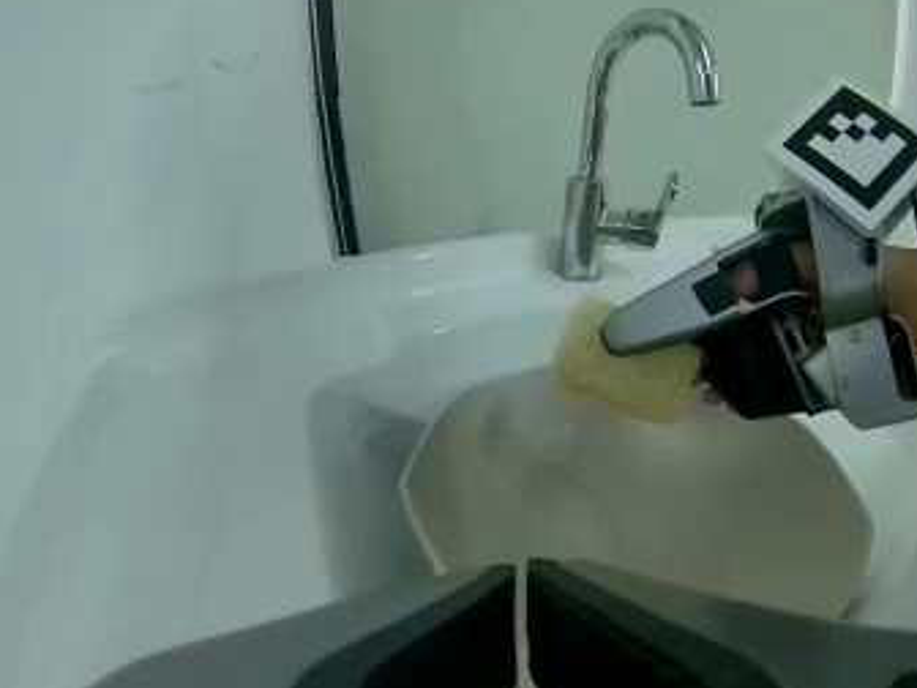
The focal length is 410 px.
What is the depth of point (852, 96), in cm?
14.5
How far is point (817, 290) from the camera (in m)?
0.172
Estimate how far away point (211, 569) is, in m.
0.167
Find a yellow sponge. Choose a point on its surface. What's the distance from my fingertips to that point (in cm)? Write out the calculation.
Where the fingertips would meet: pixel (550, 546), depth ≈ 11.0 cm
Yellow sponge: pixel (650, 389), depth ≈ 23.3 cm
Ahead = object depth − fingertip depth = 23.3 − 11.0 = 12.3 cm
Right of the fingertips ≈ 6.6 cm
Down from the fingertips ≈ -3.5 cm
Distance = √(ahead² + right² + down²) = √(12.3² + 6.6² + (-3.5)²) = 14.4 cm
